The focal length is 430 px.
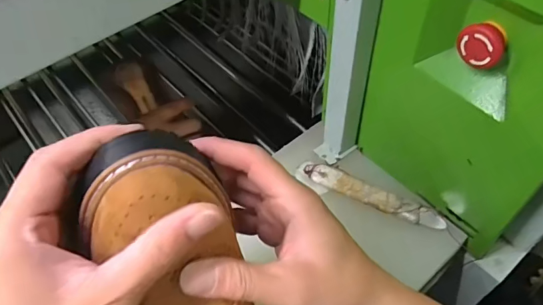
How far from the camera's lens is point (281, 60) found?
616mm

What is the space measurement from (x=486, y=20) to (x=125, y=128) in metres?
0.29

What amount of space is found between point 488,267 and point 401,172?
0.477 feet

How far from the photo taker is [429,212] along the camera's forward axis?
501 mm

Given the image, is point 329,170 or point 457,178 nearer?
point 457,178

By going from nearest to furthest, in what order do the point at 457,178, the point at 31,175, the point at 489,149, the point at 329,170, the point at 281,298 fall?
the point at 31,175
the point at 281,298
the point at 489,149
the point at 457,178
the point at 329,170

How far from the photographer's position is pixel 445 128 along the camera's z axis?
0.43 metres

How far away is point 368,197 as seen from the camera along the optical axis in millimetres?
510

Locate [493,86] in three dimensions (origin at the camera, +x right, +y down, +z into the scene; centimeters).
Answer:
(19.3, -5.7, 37.5)

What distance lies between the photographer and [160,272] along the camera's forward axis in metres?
0.22

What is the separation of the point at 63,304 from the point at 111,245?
0.04 m

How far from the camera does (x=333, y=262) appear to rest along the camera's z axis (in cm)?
27.3

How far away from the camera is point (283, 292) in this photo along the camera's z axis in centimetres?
25.6

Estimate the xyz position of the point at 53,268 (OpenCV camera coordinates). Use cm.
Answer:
(-10.7, 5.7, 21.1)

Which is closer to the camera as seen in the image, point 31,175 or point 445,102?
point 31,175

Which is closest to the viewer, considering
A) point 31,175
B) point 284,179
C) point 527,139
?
point 31,175

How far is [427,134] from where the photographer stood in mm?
456

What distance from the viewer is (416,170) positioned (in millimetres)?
515

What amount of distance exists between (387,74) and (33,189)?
1.148 feet

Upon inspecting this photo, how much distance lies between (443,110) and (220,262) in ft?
0.91

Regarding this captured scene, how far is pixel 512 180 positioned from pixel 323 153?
22.6 centimetres

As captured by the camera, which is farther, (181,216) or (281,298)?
(281,298)

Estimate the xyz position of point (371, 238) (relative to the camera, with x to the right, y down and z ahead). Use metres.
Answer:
(0.112, 0.097, 0.483)
